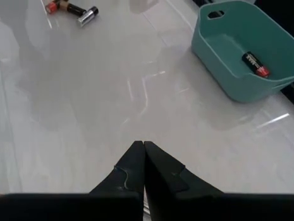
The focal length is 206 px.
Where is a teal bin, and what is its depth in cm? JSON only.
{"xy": [252, 43], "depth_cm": 32.1}
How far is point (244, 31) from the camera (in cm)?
32.8
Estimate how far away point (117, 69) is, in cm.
29.9
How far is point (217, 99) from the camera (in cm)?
28.5
